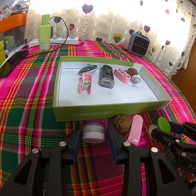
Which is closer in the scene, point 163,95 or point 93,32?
point 163,95

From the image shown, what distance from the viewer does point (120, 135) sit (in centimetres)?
9.0

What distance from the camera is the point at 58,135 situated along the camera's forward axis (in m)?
0.110

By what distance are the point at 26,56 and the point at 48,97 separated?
0.243 meters

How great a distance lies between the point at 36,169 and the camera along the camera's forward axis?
1.46 inches

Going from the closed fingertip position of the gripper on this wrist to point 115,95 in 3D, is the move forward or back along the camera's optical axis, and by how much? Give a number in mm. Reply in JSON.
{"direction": "forward", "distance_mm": 56}

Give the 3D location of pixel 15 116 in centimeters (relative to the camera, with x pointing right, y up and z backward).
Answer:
(-13.5, -2.8, -10.7)

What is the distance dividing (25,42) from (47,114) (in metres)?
0.546

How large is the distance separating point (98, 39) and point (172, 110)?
539mm

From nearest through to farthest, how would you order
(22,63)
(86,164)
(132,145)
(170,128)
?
(132,145), (86,164), (170,128), (22,63)

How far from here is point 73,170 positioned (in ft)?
0.274

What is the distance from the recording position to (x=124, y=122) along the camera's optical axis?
120mm

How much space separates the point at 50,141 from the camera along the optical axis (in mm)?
101

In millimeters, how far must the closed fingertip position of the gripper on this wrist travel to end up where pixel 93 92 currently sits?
70

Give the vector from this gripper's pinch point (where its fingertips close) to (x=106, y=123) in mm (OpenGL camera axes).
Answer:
(19, 2, -9)

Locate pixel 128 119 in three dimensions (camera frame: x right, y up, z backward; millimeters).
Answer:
(44, -30, -126)

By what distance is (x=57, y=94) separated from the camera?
137 mm

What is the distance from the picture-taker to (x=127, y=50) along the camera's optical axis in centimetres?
44.5

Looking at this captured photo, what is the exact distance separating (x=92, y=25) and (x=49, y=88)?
0.502m

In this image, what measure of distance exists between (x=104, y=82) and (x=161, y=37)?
2.420 feet

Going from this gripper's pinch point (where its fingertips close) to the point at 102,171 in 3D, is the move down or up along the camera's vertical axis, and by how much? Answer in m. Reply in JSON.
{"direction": "down", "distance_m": 0.050}

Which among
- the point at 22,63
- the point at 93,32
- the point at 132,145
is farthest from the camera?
the point at 93,32

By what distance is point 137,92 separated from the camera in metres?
0.210

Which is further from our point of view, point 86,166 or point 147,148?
point 147,148

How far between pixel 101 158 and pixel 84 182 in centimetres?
3.9

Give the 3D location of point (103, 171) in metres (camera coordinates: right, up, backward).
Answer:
(0.008, -0.092, -0.089)

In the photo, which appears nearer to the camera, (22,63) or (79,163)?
(79,163)
